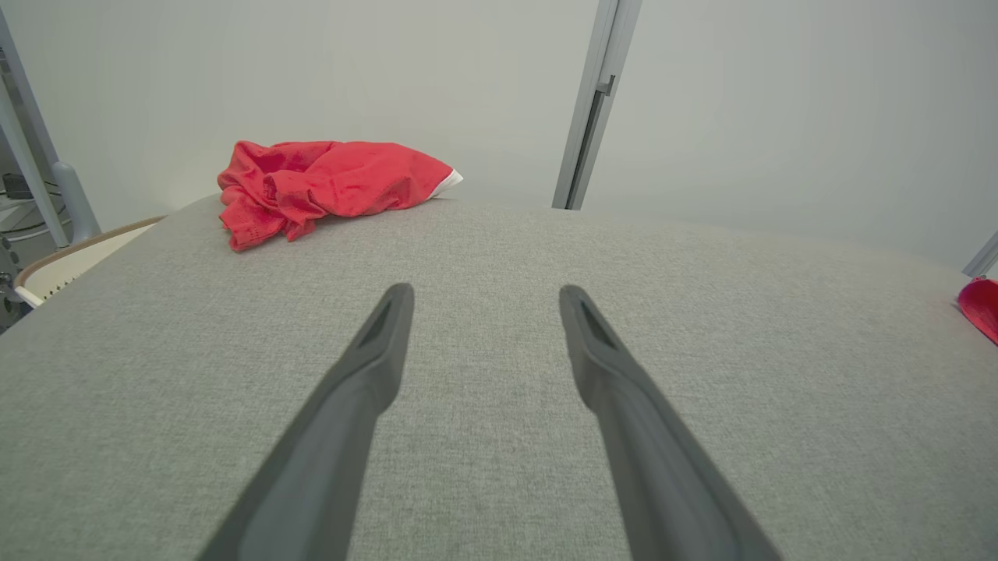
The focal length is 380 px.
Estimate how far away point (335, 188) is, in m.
0.39
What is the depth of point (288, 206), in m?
0.33
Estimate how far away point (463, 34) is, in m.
0.63
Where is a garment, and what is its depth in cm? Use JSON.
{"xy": [292, 181], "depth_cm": 34.0}
